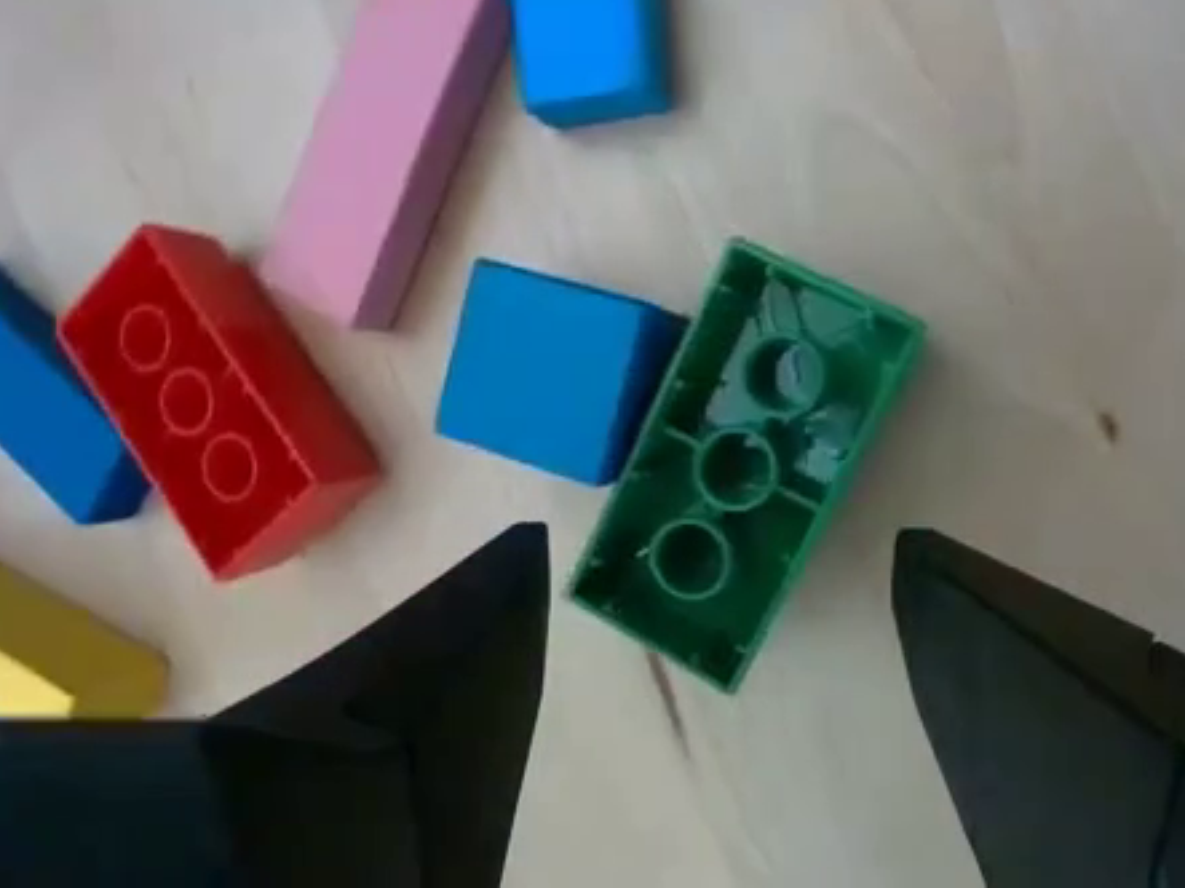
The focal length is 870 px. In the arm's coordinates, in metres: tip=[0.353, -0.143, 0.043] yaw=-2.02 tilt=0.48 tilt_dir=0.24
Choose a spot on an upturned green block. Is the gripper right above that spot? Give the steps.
Upturned green block: at (744, 464)
Going straight down, the gripper lands at: (739, 541)
Gap right in the picture ≈ 0.000 m
Gap up in the picture ≈ 0.012 m
Picture right, in the arm's axes = (cos(yaw), sin(yaw)) = (cos(-2.02), sin(-2.02)) = (-0.434, -0.901)
Picture up, in the arm's axes = (-sin(yaw), cos(yaw)) = (0.901, -0.434)
Move = gap right × picture right + gap up × picture up = 0.000 × (-0.434, -0.901) + 0.012 × (0.901, -0.434) = (0.011, -0.005) m
Target = tip + move = (0.353, -0.143) + (0.011, -0.005) = (0.364, -0.148) m
Distance to move = √(0.011² + (-0.005)²) = 0.012 m
Lined up (within 0.02 m)? 0.012 < 0.02, so yes
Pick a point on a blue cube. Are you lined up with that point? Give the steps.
Blue cube: at (539, 370)
Going straight down, the gripper lands at: (739, 541)
Gap right in the picture ≈ -0.030 m
Gap up in the picture ≈ 0.026 m
Picture right, in the arm's axes = (cos(yaw), sin(yaw)) = (cos(-2.02), sin(-2.02)) = (-0.434, -0.901)
Picture up, in the arm's axes = (-sin(yaw), cos(yaw)) = (0.901, -0.434)
Move = gap right × picture right + gap up × picture up = -0.030 × (-0.434, -0.901) + 0.026 × (0.901, -0.434) = (0.036, 0.016) m
Target = tip + move = (0.353, -0.143) + (0.036, 0.016) = (0.389, -0.127) m
Distance to move = √(0.036² + 0.016²) = 0.039 m
Lined up (within 0.02 m)? 0.039 ≥ 0.02, so no
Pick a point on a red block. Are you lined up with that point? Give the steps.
Red block: at (218, 399)
Going straight down, the gripper lands at: (739, 541)
Gap right in the picture ≈ -0.100 m
Gap up in the picture ≈ 0.023 m
Picture right, in the arm's axes = (cos(yaw), sin(yaw)) = (cos(-2.02), sin(-2.02)) = (-0.434, -0.901)
Picture up, in the arm's axes = (-sin(yaw), cos(yaw)) = (0.901, -0.434)
Move = gap right × picture right + gap up × picture up = -0.100 × (-0.434, -0.901) + 0.023 × (0.901, -0.434) = (0.064, 0.080) m
Target = tip + move = (0.353, -0.143) + (0.064, 0.080) = (0.417, -0.063) m
Distance to move = √(0.064² + 0.080²) = 0.102 m
Lined up (within 0.02 m)? 0.102 ≥ 0.02, so no
